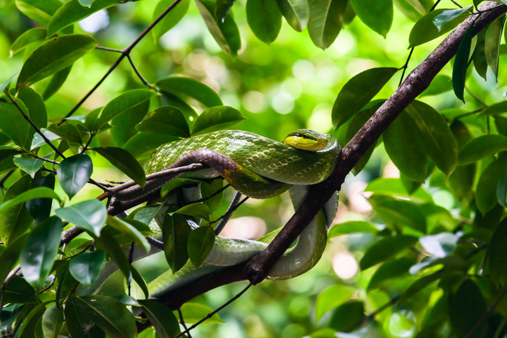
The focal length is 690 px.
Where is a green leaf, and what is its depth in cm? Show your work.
Position in the image: (54, 57)
Opposite edges: (16, 84), (90, 37)
Size in the image = √((90 − 16)² + (84 − 37)²) = 88 px
Physical size ≈ 7.6 cm
Depth = focal length × physical size / size in the image = 690 × 7.6 / 88 = 59.6 cm
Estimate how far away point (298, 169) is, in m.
0.640
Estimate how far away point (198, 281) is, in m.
0.729
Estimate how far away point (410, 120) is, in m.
0.732
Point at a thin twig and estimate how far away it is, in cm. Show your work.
Position in the image: (34, 125)
Opposite edges: (4, 91), (63, 157)
Size in the image = √((63 − 4)² + (157 − 91)²) = 89 px
Physical size ≈ 7.2 cm
Depth = focal length × physical size / size in the image = 690 × 7.2 / 89 = 55.8 cm
